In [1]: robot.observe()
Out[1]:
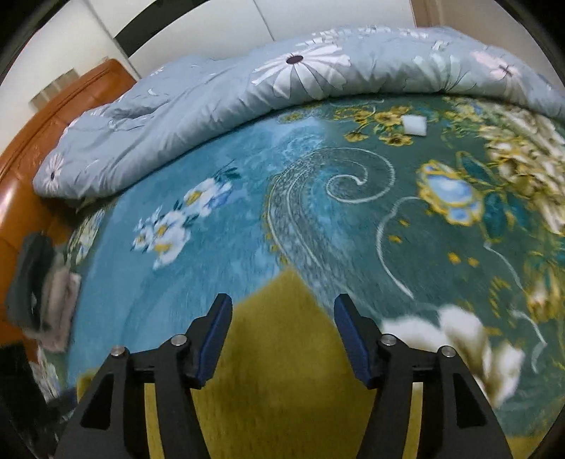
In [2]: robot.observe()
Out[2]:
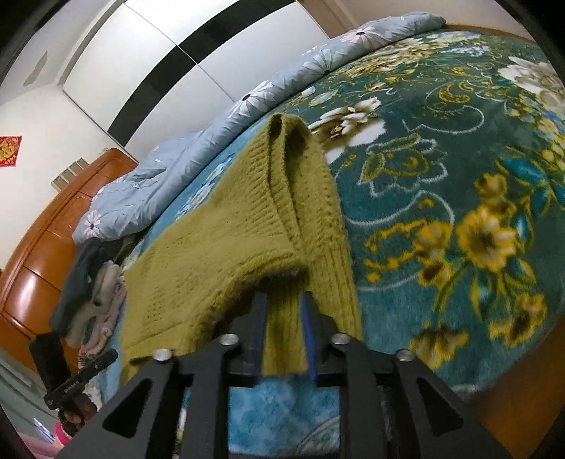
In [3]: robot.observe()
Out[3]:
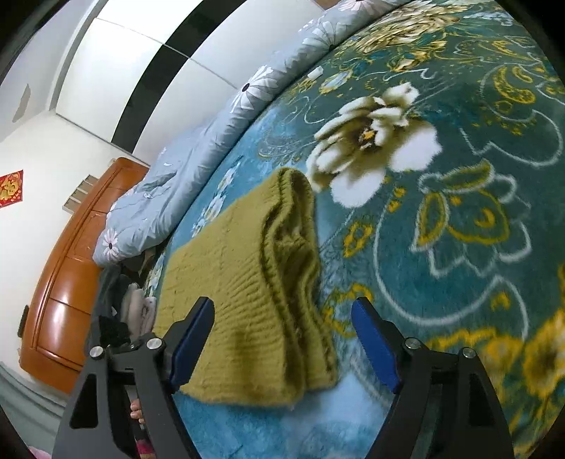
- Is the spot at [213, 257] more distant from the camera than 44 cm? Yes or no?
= No
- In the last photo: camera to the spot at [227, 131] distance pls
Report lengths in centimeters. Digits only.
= 56.2
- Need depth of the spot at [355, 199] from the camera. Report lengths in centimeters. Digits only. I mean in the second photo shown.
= 16.7
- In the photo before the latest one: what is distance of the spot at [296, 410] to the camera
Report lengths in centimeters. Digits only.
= 10.5
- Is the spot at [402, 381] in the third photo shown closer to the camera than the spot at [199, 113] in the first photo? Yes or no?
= Yes
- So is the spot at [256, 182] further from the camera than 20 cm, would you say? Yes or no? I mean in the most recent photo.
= Yes
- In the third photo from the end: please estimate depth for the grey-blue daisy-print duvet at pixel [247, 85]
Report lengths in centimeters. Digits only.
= 33.7
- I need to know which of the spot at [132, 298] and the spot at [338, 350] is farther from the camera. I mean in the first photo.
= spot at [132, 298]
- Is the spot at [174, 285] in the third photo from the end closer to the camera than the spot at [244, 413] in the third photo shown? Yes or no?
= No
